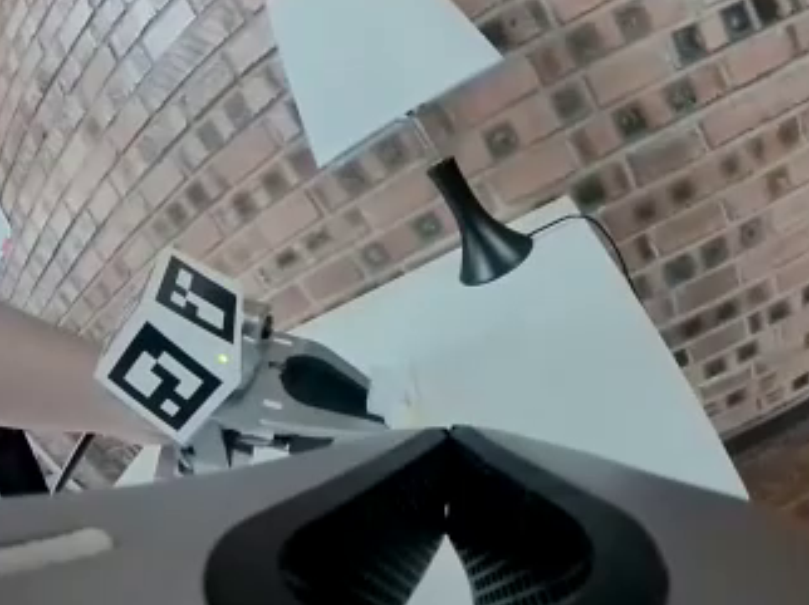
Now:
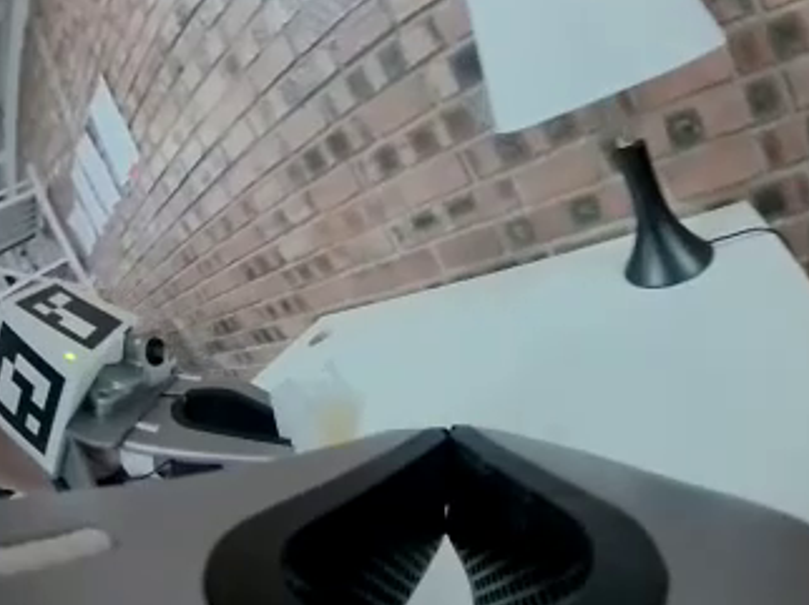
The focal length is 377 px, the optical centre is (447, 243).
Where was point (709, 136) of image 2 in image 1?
[524, 144]
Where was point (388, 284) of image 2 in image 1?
hidden
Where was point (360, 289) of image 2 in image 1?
hidden
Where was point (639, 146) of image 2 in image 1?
[449, 163]
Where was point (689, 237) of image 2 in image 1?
[510, 234]
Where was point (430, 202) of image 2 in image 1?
[289, 240]
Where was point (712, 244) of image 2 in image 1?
[531, 237]
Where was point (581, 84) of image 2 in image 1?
[366, 117]
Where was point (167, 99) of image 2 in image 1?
[33, 166]
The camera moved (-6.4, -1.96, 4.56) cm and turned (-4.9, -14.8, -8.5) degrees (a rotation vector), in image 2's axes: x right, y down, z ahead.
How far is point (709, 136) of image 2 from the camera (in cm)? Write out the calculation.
In image 1: (524, 144)
Lens distortion: too large to triangulate
Depth by eye ≈ 38.2 cm
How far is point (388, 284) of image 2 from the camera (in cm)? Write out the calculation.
In image 1: hidden, so can't triangulate
Depth by eye ≈ 68.8 cm
